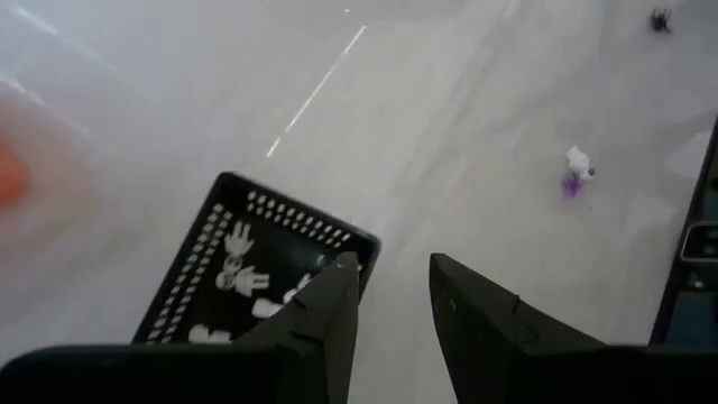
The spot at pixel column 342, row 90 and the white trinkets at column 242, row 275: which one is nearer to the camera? white trinkets at column 242, row 275
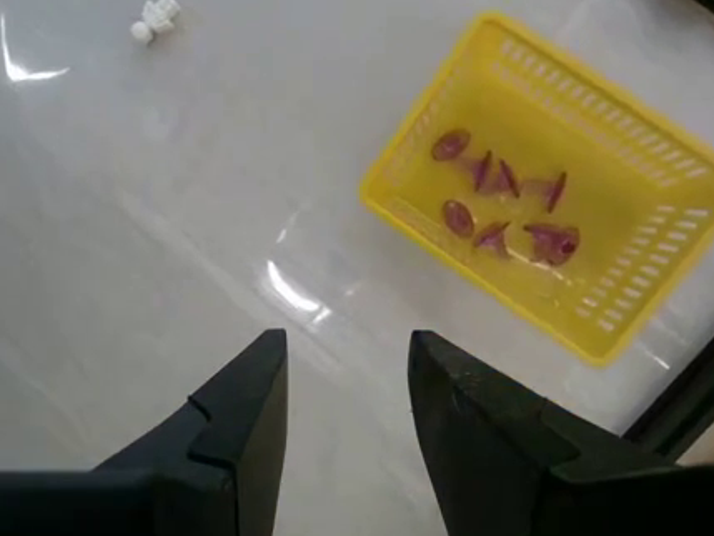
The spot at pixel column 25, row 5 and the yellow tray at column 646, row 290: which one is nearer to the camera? yellow tray at column 646, row 290
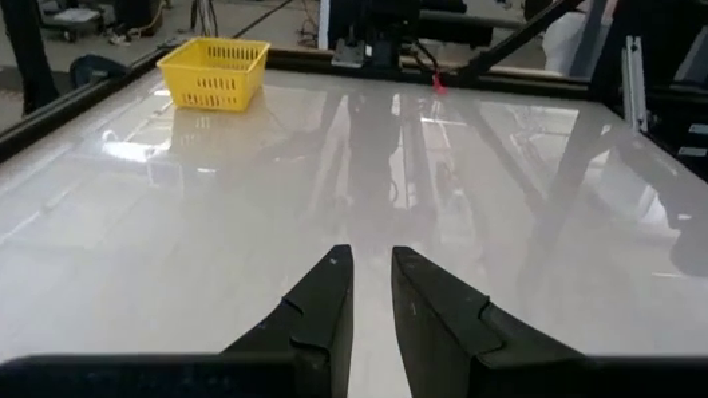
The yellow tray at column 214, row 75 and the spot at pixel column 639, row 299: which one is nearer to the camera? spot at pixel column 639, row 299
